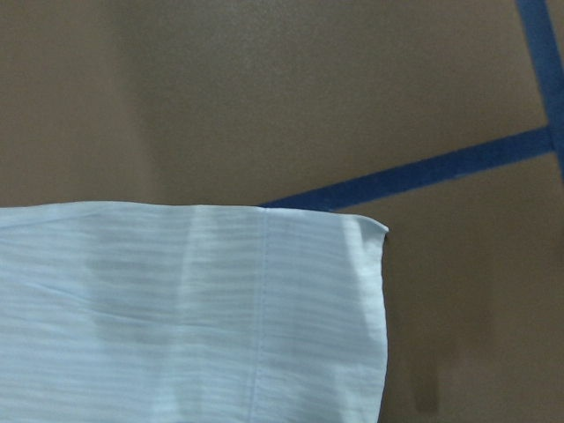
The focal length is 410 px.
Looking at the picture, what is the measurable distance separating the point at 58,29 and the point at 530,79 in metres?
0.186

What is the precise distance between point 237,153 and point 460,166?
0.086m

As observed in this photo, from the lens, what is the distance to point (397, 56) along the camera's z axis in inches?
6.12

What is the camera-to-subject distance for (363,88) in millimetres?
157

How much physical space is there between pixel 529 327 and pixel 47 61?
8.60 inches

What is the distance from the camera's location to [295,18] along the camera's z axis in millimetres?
158

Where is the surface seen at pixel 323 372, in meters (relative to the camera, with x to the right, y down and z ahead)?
(0.016, 0.063, 0.159)

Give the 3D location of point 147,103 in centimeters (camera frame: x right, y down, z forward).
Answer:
(-5.4, -4.3, 16.3)

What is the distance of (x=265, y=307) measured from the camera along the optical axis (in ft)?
0.529

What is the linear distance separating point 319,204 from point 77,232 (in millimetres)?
99

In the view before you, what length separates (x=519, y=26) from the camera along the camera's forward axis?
0.152 metres

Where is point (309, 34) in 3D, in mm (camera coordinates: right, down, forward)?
(10, -68, 158)

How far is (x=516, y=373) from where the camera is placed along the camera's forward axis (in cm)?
15.7

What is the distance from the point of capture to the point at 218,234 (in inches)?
6.40

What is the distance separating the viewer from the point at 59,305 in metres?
0.168

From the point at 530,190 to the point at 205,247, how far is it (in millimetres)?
127

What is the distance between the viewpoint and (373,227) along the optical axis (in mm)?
156

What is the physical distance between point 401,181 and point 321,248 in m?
0.040
